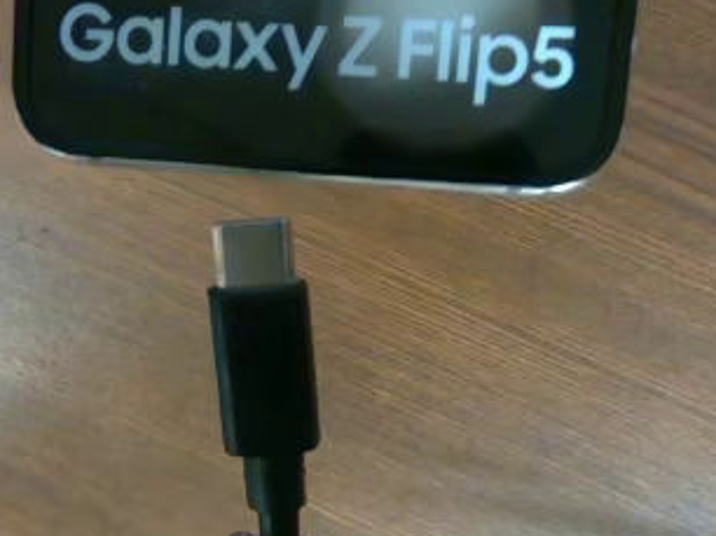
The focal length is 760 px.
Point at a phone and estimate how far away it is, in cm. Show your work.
Position in the image: (321, 26)
Endpoints: (17, 33), (632, 33)
Span in pixels = 632 - 17 = 615 px
True span ≈ 6.9 cm
Depth = focal length · true span / span in pixels = 760 · 6.9 / 615 = 8.5 cm
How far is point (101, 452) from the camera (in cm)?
33.7
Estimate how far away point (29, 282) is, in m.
0.335
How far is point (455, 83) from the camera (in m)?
0.083
